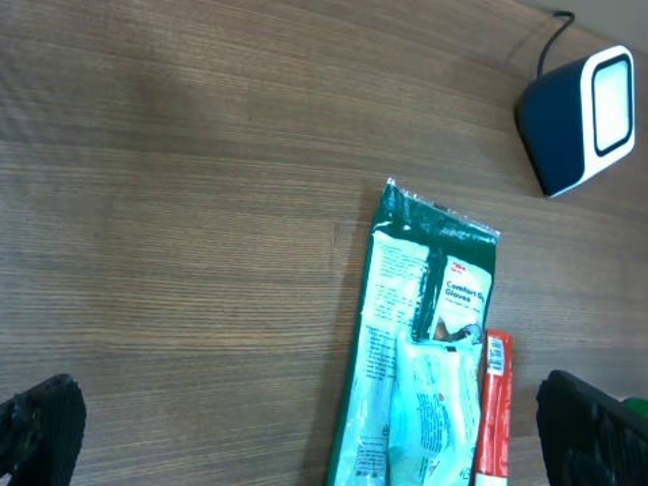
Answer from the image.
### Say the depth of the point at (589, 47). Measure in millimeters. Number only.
547

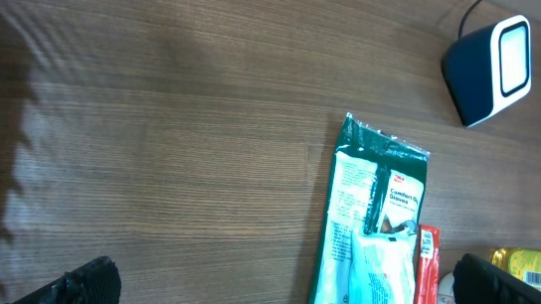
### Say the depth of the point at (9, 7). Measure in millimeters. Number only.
281

